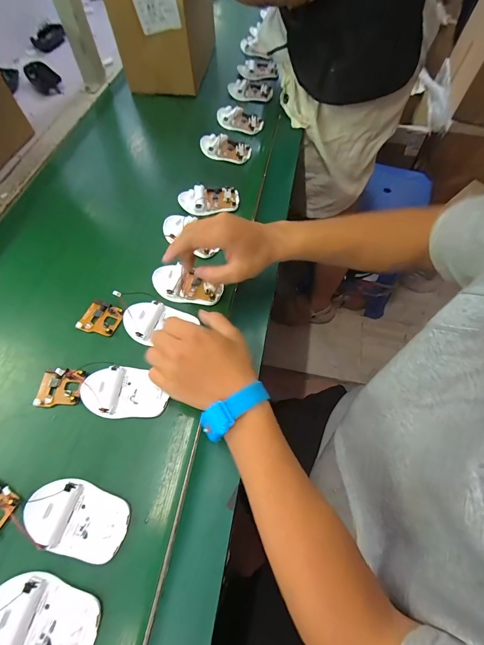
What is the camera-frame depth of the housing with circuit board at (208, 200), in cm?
50.0
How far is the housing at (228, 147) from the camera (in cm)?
56.6
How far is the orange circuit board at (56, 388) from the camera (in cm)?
35.5
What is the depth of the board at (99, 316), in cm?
39.7
